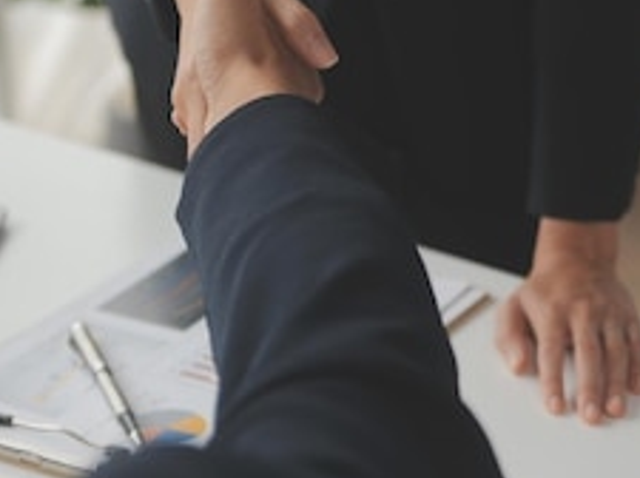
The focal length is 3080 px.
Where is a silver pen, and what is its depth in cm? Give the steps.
Pixel: (103, 379)
Opposite edges: (75, 320), (140, 442)
Size in pixels = sqrt((140 - 75)^2 + (442 - 320)^2) = 138 px
True size: about 6.8 cm
Distance = focal length * true size / size in pixels = 3080 * 6.8 / 138 = 151.8 cm
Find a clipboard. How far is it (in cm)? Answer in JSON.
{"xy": [64, 394], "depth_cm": 149.6}
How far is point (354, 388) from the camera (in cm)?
102.7
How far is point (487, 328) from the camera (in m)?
1.568
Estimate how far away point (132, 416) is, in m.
1.463
